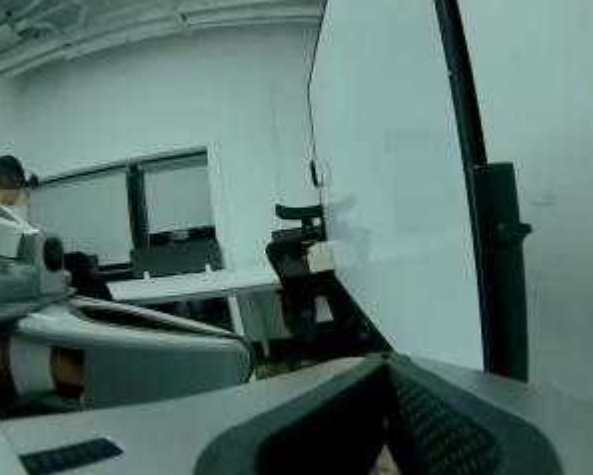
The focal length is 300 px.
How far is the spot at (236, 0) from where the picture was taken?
~6.6 feet
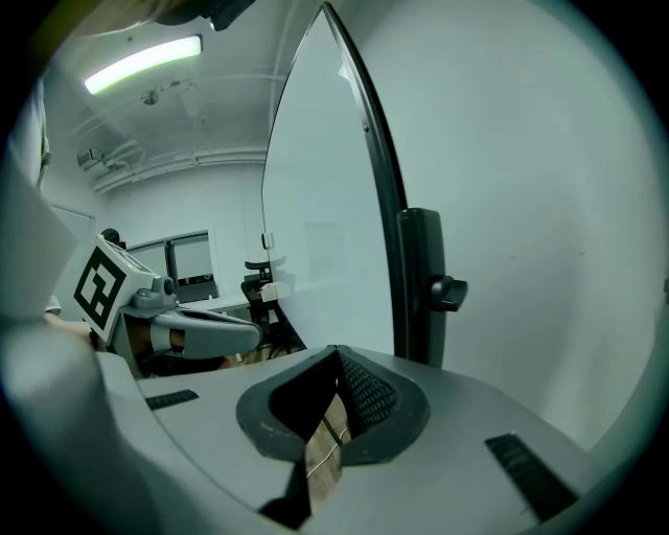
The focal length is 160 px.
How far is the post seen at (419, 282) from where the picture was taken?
~0.3 feet
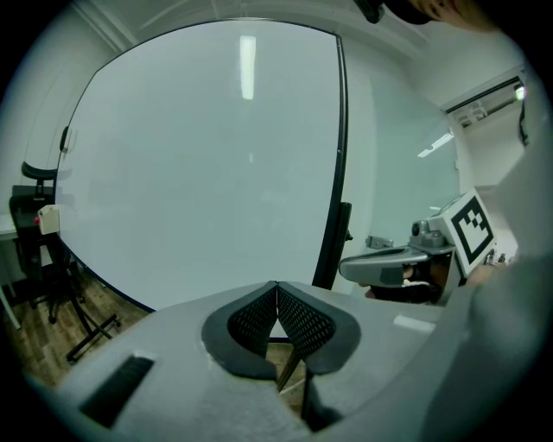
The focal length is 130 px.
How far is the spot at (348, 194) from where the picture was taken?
~2.5 feet
